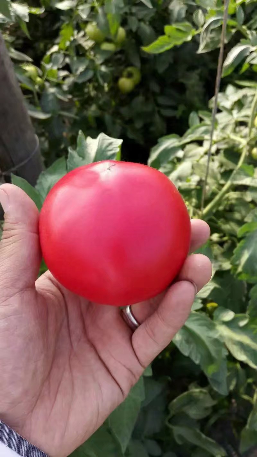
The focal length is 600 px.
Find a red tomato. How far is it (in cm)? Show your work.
Pixel: (115, 231)
Edge pixels: (40, 222), (189, 242)
Apparent span = √((189 - 40)² + (242 - 222)²) = 150 px
Real span ≈ 9.6 cm
Depth = focal length · real span / apparent span = 600 · 9.6 / 150 = 38.4 cm
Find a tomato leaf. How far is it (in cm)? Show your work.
Pixel: (127, 414)
Edge pixels: (122, 450), (142, 377)
Apparent span = √((142 - 122)² + (450 - 377)²) = 76 px
Real span ≈ 5.7 cm
Depth = focal length · real span / apparent span = 600 · 5.7 / 76 = 45.0 cm
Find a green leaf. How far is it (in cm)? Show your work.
Pixel: (204, 349)
Edge pixels: (189, 315), (226, 393)
Apparent span = √((226 - 189)² + (393 - 315)²) = 86 px
Real span ≈ 6.9 cm
Depth = focal length · real span / apparent span = 600 · 6.9 / 86 = 48.1 cm
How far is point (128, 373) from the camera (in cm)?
44.8
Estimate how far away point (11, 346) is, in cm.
40.1
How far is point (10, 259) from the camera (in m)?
0.404
